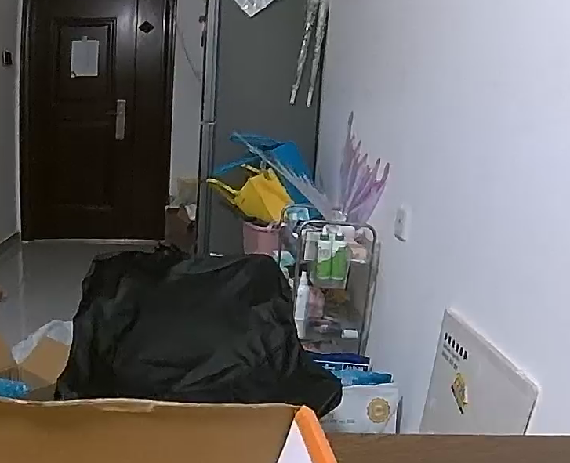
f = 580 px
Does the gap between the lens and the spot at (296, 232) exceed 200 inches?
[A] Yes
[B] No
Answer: [B] No
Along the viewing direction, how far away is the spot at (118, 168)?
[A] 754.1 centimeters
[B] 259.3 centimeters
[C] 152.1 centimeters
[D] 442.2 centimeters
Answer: [D] 442.2 centimeters
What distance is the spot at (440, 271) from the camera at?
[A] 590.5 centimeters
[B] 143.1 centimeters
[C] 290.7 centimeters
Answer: [B] 143.1 centimeters
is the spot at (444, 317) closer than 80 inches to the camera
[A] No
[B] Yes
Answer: [B] Yes
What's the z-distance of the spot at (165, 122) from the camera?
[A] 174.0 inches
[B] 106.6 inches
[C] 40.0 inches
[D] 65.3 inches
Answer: [A] 174.0 inches
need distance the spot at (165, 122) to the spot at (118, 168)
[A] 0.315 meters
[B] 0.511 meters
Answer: [B] 0.511 meters
